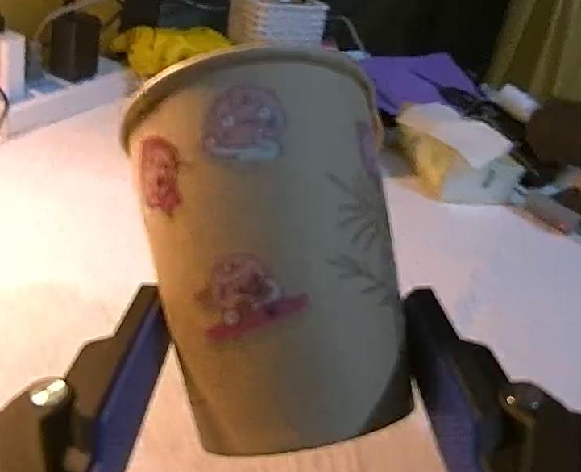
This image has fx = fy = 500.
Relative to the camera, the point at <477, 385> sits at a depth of 0.081 m.
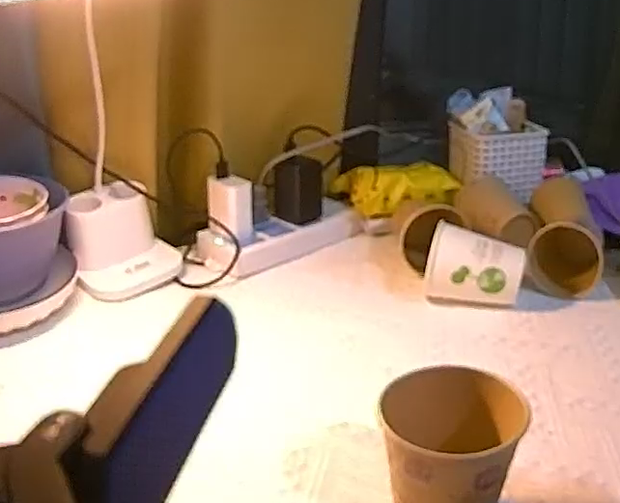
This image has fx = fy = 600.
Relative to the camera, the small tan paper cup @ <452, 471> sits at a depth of 0.243 m.
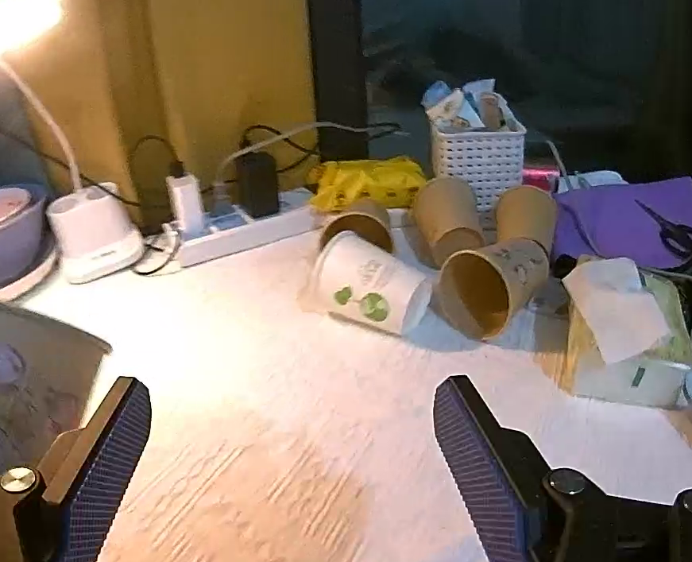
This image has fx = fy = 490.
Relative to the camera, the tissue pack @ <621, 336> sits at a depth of 0.292 m.
